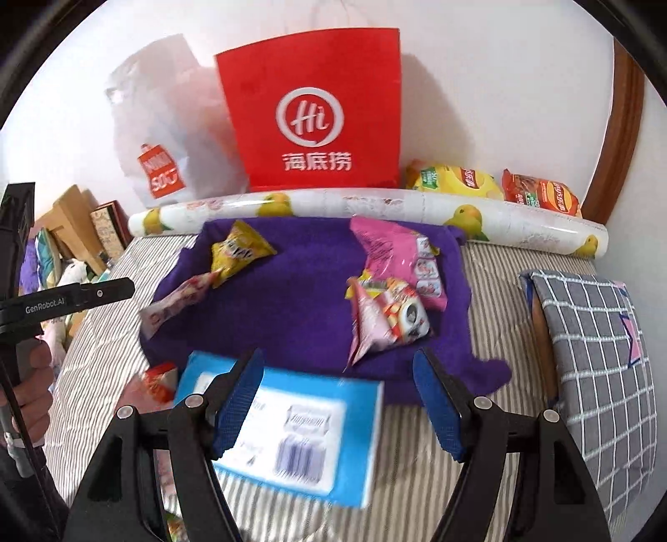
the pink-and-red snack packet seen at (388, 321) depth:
0.199m
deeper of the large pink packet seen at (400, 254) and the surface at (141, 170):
The surface at (141, 170)
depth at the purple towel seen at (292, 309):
0.274m
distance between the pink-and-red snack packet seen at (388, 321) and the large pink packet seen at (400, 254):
0.073m
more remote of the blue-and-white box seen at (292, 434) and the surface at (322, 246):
The surface at (322, 246)
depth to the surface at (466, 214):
0.283m
